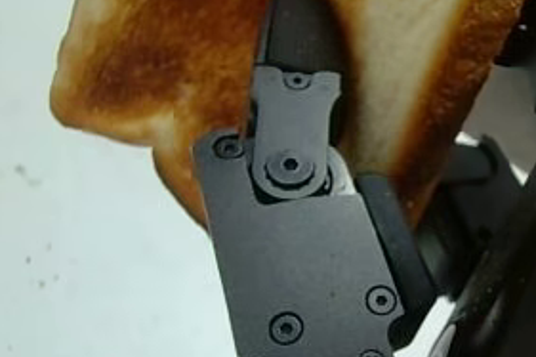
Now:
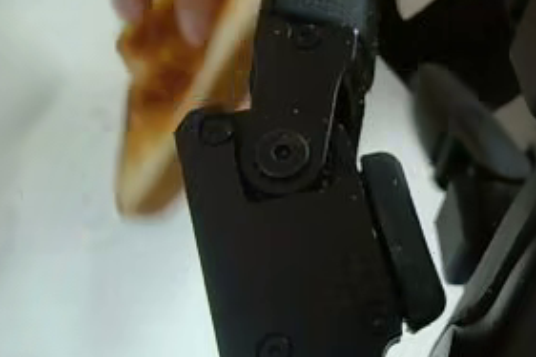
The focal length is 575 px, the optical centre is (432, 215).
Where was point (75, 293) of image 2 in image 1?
[47, 352]
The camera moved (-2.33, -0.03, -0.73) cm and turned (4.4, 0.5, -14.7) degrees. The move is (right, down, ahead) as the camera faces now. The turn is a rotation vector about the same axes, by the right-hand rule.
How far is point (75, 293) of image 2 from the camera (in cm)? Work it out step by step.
Same point in image 1: (47, 352)
Lens distortion: small
Corrected for the turn = (47, 352) rotated by (-4.4, -0.5, 14.7) degrees = (6, 294)
Parallax in x = 6 - 75 = -69 px
Pixels from centre = 6 - 432 = -426 px
Depth = (focal length * move right - pixels from centre * move ahead) / parallax = (575 * (-2.33) - (-426) * (-0.73)) / (-69) = (-1339.75 - 310.98) / (-69) = -1650.73 / (-69) = 23.9 cm
